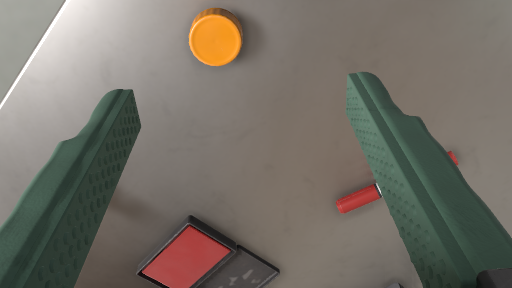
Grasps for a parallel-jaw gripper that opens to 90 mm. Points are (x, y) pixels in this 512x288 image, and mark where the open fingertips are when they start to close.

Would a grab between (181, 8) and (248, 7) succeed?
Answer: No

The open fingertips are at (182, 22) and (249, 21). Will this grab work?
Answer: Yes

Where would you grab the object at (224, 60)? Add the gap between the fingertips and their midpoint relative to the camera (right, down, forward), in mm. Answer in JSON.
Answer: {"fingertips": [[179, 27], [252, 43]], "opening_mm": 67, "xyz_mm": [-35, -98, 388]}

